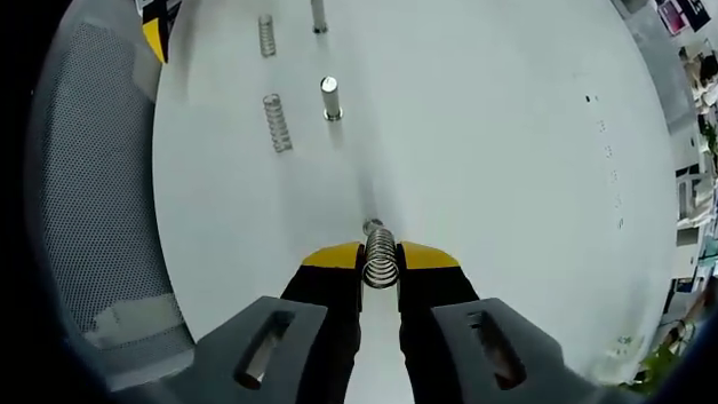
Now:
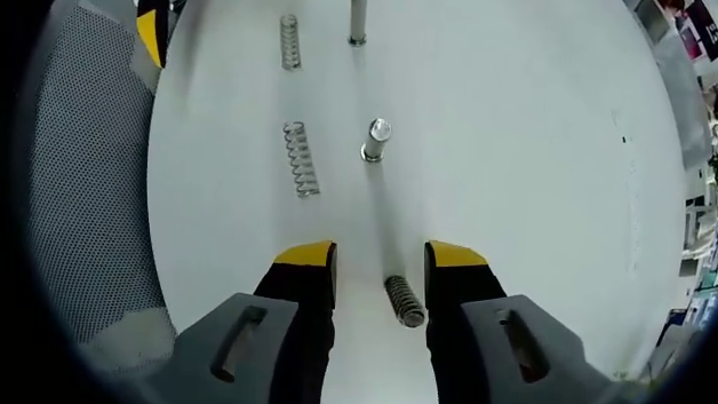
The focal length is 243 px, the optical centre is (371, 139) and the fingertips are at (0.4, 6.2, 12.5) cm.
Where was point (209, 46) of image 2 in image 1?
[202, 45]
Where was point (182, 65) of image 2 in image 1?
[180, 62]
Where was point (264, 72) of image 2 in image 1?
[247, 61]
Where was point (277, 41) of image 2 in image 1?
[256, 36]
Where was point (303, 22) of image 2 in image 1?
[278, 19]
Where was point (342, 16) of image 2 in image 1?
[309, 11]
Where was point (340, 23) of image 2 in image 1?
[306, 17]
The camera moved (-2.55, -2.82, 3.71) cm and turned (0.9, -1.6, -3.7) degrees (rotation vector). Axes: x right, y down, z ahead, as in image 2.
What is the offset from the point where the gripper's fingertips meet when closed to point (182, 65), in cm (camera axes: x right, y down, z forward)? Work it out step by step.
In image 1: (180, 62)
Lens distortion: too large to triangulate
Depth by eye ≈ 18.4 cm
Right of the camera ≈ -19.4 cm
Down from the camera ≈ -7.5 cm
From the fingertips = (right, down, depth) - fingertips = (-19.4, -7.5, 18.4) - (0.4, 6.2, 12.5) = (-19.8, -13.7, 5.9) cm
Between the fingers? no
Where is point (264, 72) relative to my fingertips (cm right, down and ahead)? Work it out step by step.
In image 1: (247, 61)
Lens distortion: too large to triangulate
Depth by eye ≈ 18.6 cm
Right of the camera ≈ -9.0 cm
Down from the camera ≈ -5.7 cm
From the fingertips = (right, down, depth) - fingertips = (-9.0, -5.7, 18.6) - (0.4, 6.2, 12.5) = (-9.4, -11.9, 6.1) cm
Between the fingers? no
